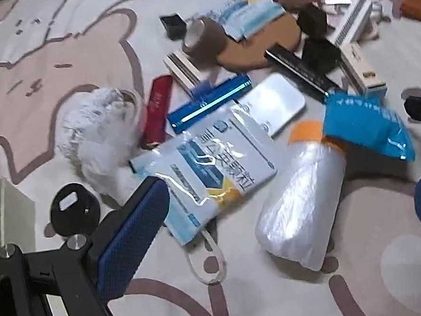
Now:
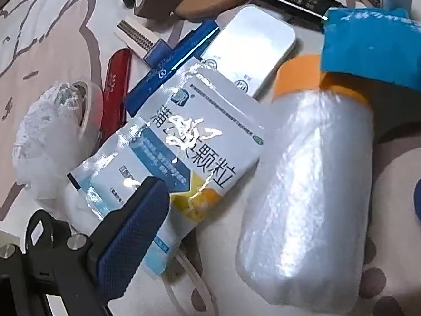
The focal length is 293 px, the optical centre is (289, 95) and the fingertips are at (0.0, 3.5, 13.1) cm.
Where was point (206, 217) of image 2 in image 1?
[227, 208]
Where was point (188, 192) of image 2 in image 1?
[220, 189]
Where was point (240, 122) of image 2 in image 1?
[261, 151]
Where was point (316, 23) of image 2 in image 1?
[319, 95]
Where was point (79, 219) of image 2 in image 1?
[128, 195]
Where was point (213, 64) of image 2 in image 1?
[247, 108]
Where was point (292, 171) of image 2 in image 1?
[299, 182]
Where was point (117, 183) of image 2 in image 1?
[169, 175]
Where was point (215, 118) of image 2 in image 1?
[244, 145]
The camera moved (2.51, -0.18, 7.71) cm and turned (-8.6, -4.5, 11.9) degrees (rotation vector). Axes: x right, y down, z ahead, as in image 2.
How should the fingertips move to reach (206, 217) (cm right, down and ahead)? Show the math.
Match in image 1: (227, 208)
Lens distortion: large, but it has little effect on this depth
Without the rotation = (227, 208) rotated by (8.6, 4.5, -11.9) degrees = (272, 167)
Disparity in x = 272 - 206 = 66 px
Pixels from centre = 272 - 289 = -17 px
Depth = (focal length * move right - pixels from centre * move ahead) / disparity = (293 * 2.51 - (-17) * 7.71) / 66 = (735.43 - (-131.07)) / 66 = 866.5 / 66 = 13.1 cm
Right of the camera: about -4.1 cm
Down from the camera: about 6.0 cm
Offset = (right, down, depth) - fingertips = (-4.1, 6.0, 13.1) - (0.0, 3.5, 13.1) = (-4.1, 2.5, 0.0) cm
Would closing now pinch that exact spot? no
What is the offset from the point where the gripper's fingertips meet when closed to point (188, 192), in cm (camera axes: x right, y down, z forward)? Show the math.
Match in image 1: (220, 189)
Lens distortion: large, but it has little effect on this depth
Without the rotation = (220, 189) rotated by (8.6, 4.5, -11.9) degrees = (261, 151)
Disparity in x = 261 - 188 = 73 px
Pixels from centre = 261 - 289 = -28 px
Depth = (focal length * move right - pixels from centre * move ahead) / disparity = (293 * 2.51 - (-28) * 7.71) / 73 = (735.43 - (-215.88)) / 73 = 951.31 / 73 = 13.0 cm
Right of the camera: about -4.9 cm
Down from the camera: about 4.7 cm
Offset = (right, down, depth) - fingertips = (-4.9, 4.7, 13.0) - (0.0, 3.5, 13.1) = (-4.9, 1.2, -0.1) cm
Would closing now pinch that exact spot? maybe
